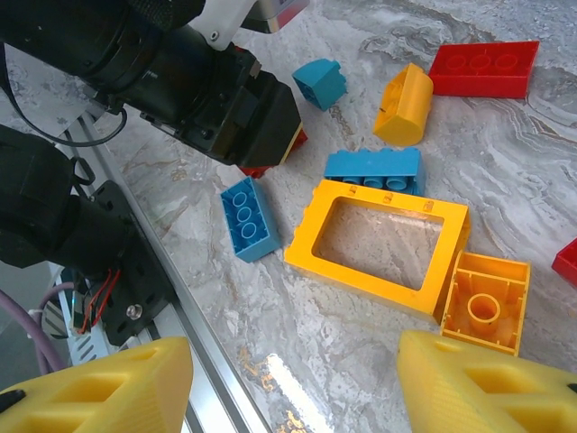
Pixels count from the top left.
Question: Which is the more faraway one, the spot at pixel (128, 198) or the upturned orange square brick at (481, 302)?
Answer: The spot at pixel (128, 198) is deeper.

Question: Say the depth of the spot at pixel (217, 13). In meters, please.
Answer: Somewhere near 0.20 meters.

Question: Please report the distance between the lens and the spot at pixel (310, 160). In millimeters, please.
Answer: Looks like 301 millimeters.

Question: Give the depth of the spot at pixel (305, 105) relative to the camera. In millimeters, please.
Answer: I'd estimate 334 millimeters.

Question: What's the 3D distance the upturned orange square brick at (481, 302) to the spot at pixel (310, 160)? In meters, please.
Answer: Around 0.18 meters.

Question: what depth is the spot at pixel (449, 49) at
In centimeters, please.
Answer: About 26 centimeters.

